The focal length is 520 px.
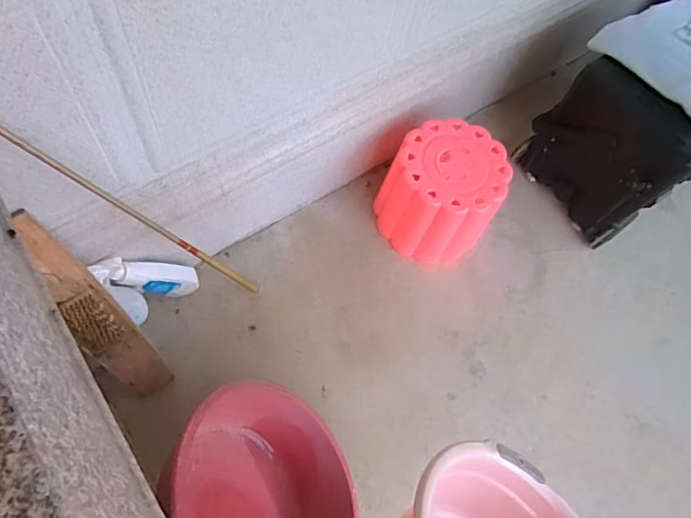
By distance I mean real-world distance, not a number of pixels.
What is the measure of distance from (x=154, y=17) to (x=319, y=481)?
2.604 feet

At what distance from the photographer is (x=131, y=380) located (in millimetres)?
947

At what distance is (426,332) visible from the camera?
1143 mm

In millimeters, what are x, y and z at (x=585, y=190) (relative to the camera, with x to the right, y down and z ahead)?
(530, -153, 1188)

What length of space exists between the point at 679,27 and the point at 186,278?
1.072m

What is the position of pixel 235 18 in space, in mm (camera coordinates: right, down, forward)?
(-140, -304, 644)

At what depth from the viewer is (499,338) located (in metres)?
1.147

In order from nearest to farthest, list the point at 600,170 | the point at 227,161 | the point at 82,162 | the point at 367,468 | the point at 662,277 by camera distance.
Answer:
the point at 82,162
the point at 227,161
the point at 367,468
the point at 600,170
the point at 662,277

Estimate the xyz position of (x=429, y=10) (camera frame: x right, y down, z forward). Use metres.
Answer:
(0.141, -0.424, 0.891)

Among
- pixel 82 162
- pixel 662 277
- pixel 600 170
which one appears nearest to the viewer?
pixel 82 162

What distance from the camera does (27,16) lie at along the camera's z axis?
48.5 centimetres

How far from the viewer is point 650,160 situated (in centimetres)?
105.0

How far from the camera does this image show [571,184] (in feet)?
3.987

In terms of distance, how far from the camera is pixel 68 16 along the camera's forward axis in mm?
513

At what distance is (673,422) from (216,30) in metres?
1.133

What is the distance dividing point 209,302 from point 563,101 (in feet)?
2.900

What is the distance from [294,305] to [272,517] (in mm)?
420

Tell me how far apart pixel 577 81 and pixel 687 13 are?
21.6 centimetres

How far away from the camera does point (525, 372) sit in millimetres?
1124

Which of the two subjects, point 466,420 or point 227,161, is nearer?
point 227,161

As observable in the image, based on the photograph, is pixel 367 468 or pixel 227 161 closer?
pixel 227 161

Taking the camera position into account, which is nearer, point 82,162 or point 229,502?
point 82,162

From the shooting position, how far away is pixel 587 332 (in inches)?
45.80
